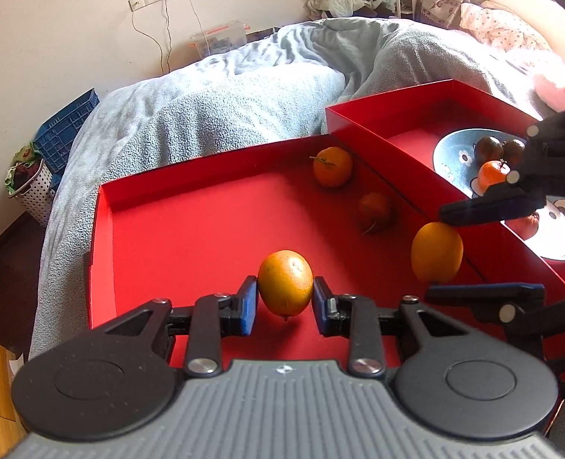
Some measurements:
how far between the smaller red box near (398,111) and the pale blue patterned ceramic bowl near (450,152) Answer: 9.0 centimeters
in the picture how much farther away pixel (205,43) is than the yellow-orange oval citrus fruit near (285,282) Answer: 122.4 centimeters
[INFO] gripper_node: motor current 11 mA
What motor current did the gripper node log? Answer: The gripper node logged a motor current of 11 mA.
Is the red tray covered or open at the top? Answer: The red tray is open at the top.
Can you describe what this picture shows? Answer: Your gripper is holding a small orange fruit over a red tray, with more fruit in the tray and on a plate to the right, and a grey towel behind.
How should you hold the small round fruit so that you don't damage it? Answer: Gently, without squeezing hard.
